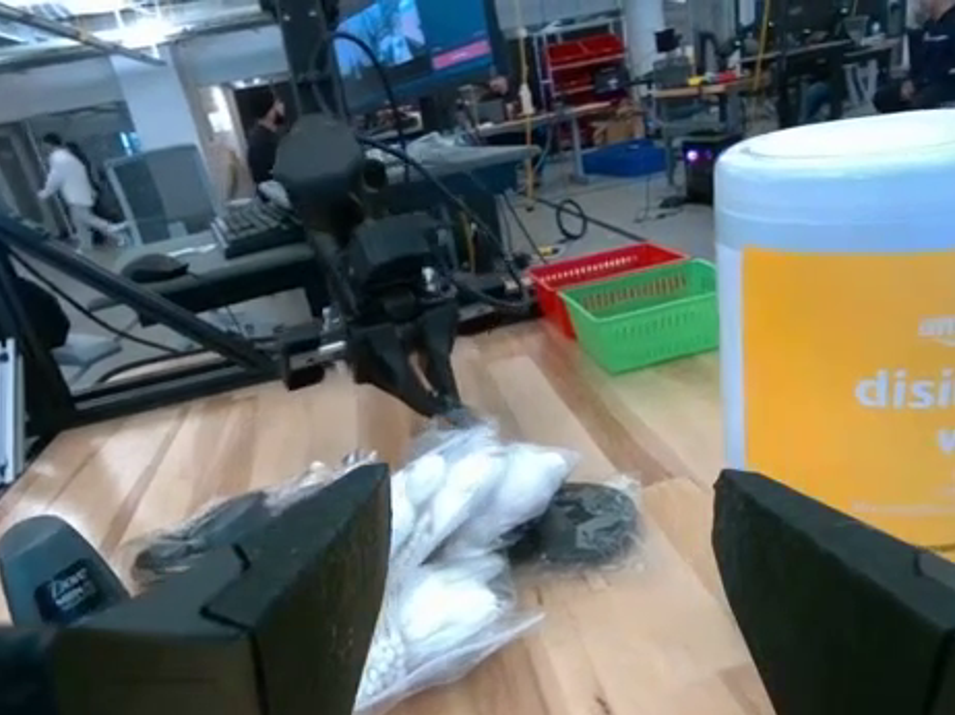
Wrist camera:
[request] Tool tip moves 20 centimeters along its heading. Still short of the yellow canister at x=902, y=342 afterwards?
[reply] no
[request] Is the yellow canister at x=902, y=342 on the gripper's right or left side? Tell me briefly.
[reply] Compared with the jaws, the yellow canister at x=902, y=342 is off to the right.
